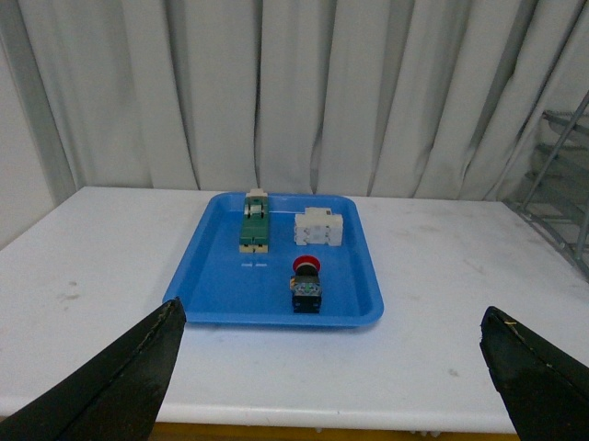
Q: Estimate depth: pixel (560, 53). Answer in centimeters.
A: 58.9 centimeters.
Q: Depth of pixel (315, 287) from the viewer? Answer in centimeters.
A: 45.7 centimeters.
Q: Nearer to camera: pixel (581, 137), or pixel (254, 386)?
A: Pixel (254, 386).
